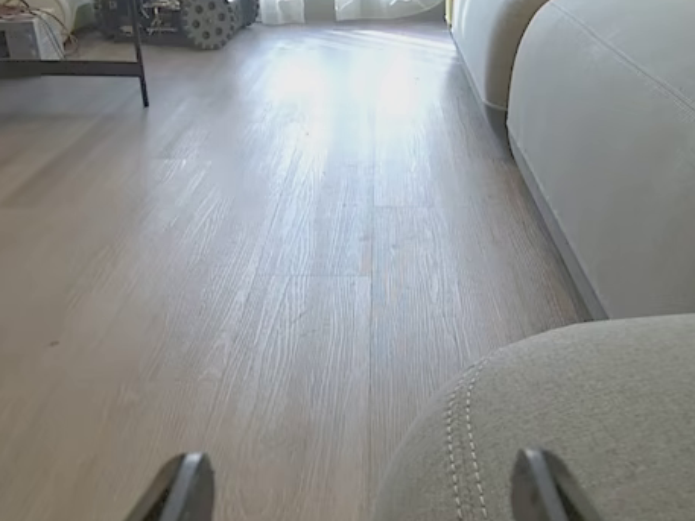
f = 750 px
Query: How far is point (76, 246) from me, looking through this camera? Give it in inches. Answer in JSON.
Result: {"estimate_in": 54.8}
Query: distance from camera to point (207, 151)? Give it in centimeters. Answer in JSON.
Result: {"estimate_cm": 193.4}
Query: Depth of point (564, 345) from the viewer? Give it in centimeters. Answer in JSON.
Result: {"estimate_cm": 32.6}
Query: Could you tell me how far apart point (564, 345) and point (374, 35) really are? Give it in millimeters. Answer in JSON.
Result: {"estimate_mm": 3458}
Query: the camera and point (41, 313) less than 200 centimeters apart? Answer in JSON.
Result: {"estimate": true}
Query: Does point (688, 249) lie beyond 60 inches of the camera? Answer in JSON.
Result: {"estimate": false}
